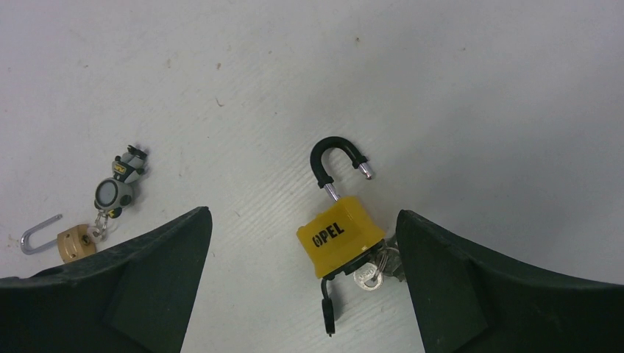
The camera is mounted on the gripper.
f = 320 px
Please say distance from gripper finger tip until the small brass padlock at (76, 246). 23.3cm
